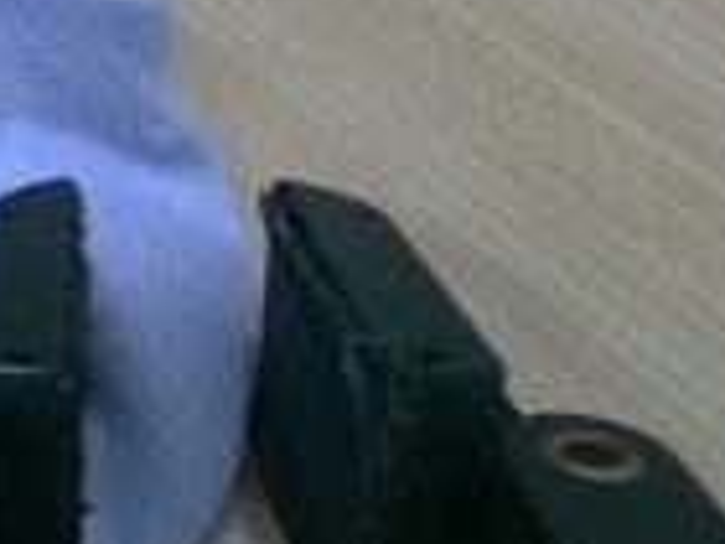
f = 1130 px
The spot at <313, 59> is how far from the camera (cm)?
Close to 13.3 cm.

How far from the spot at <675, 116> is the spot at <132, 360> (cm)?
approx 7.4 cm

Does the camera see the spot at <23, 199> at a greater distance than the spot at <675, 116>?
No

What is the depth value of the spot at <240, 479> (cm)?
The camera is 9.2 cm from the spot at <240, 479>.

Work out how far the spot at <132, 360> is from the camera's viewpoint. Report lengths in cm.
Maybe 9.2 cm.

Checking: how far is the spot at <416, 95> from my camera right now (cm)?
13.3 cm, roughly.

camera to the spot at <100, 525> distance pls
Report lengths in cm.
Roughly 8.7 cm.

Give an estimate of the distance between the spot at <23, 199> and the spot at <313, 59>. Report lengths in cm.
Just about 5.2 cm.

